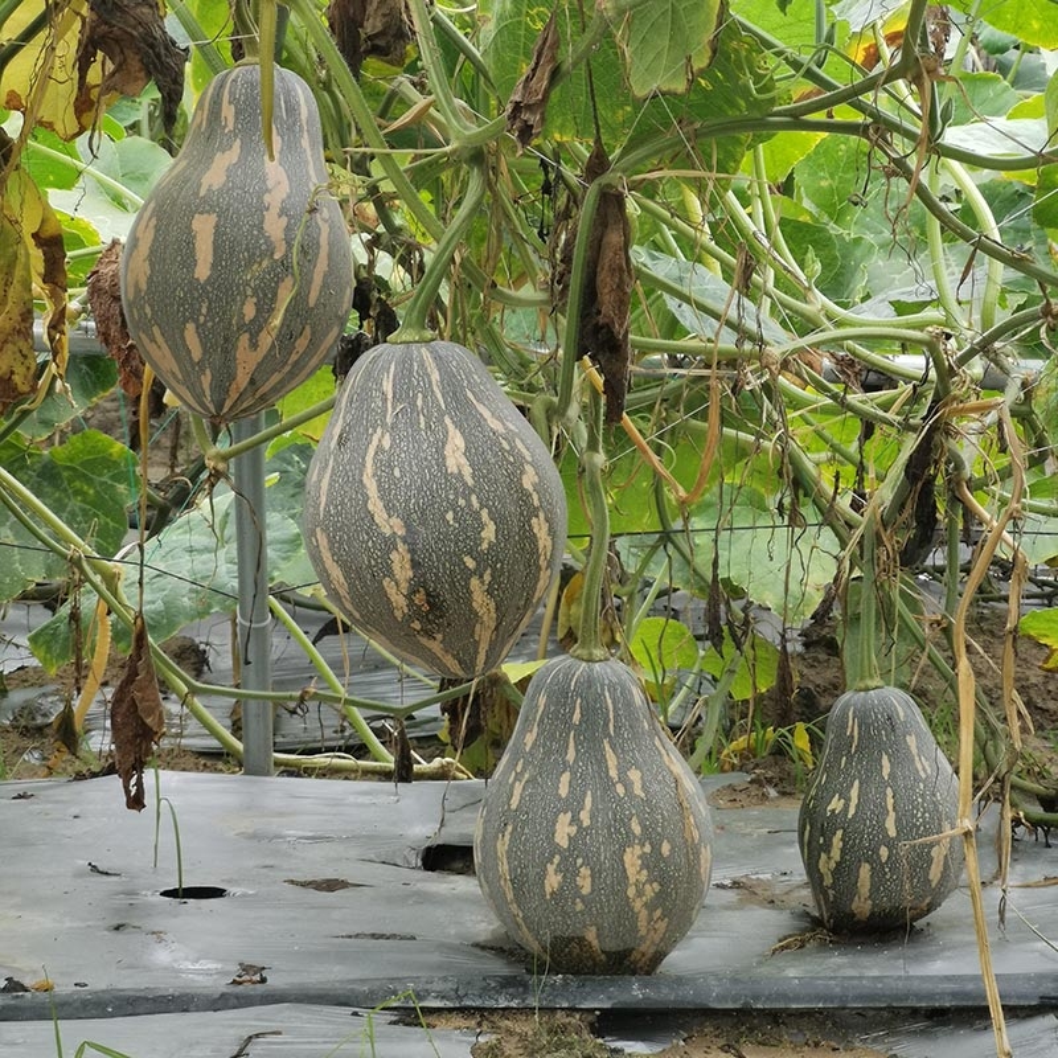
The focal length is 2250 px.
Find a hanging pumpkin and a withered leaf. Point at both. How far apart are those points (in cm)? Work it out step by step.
Hanging pumpkin: pixel (593, 803), depth ≈ 173.1 cm
Withered leaf: pixel (609, 290), depth ≈ 150.4 cm
Offset in the image plane ≈ 37.0 cm
Depth offset = 173.1 - 150.4 = 22.7 cm
Distance = sqrt(offset in the image plane^2 + depth offset^2) = sqrt(37.0^2 + 22.7^2) = 43.4 cm
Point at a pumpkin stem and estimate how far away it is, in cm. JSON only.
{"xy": [599, 536], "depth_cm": 167.0}
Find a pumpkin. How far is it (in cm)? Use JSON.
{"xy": [238, 254], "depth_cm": 147.3}
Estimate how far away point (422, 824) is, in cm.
223.8
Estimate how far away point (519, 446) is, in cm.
151.5
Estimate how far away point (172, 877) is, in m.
2.004
